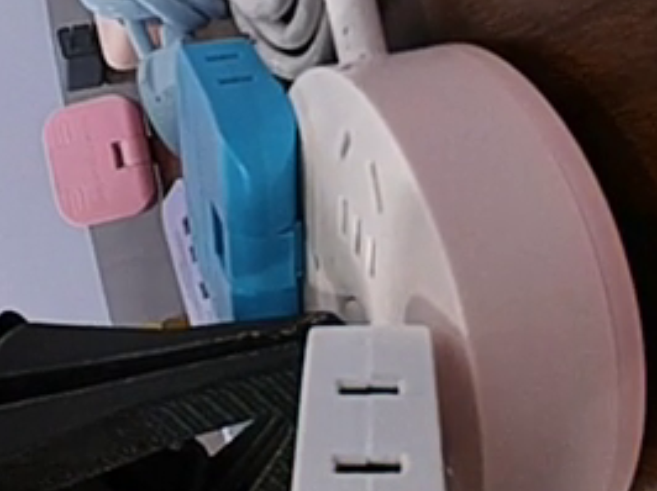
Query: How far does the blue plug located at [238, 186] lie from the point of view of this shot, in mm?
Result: 160 mm
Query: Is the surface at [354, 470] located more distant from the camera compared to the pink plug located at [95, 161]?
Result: no
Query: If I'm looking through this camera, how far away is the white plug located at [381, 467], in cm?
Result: 9.3 cm
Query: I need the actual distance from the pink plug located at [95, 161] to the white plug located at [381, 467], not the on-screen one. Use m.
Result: 0.367 m
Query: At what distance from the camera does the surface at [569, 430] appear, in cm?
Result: 11.1 cm
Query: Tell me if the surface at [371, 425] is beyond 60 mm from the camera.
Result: yes
